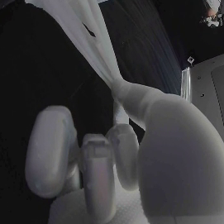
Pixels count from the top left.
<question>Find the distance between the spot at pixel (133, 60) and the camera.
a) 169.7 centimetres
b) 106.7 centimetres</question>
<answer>b) 106.7 centimetres</answer>
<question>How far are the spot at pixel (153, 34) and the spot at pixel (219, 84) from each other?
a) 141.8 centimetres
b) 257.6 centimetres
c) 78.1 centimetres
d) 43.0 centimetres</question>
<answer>a) 141.8 centimetres</answer>
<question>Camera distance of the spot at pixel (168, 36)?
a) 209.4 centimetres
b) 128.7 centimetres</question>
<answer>a) 209.4 centimetres</answer>
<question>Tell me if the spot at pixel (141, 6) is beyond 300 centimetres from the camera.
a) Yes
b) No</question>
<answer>b) No</answer>
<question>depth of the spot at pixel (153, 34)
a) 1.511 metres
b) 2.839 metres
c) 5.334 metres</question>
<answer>a) 1.511 metres</answer>
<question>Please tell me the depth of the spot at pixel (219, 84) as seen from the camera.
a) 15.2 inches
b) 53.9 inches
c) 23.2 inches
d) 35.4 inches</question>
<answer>b) 53.9 inches</answer>
